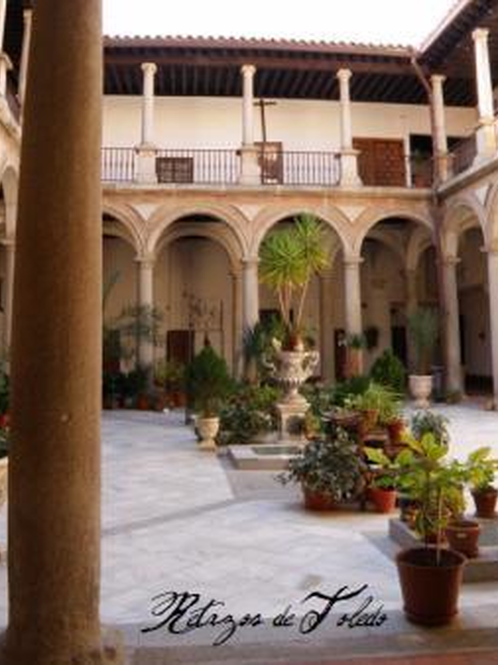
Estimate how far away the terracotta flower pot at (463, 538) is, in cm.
365.2
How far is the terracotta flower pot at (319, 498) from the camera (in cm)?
535.2
